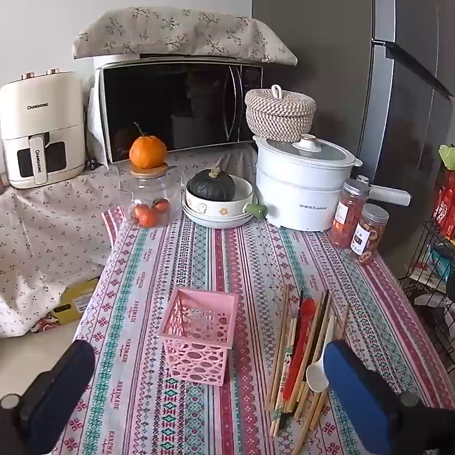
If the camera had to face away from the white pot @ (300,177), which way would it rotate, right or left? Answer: Left.
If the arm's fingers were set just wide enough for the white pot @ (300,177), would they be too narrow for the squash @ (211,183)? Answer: No.
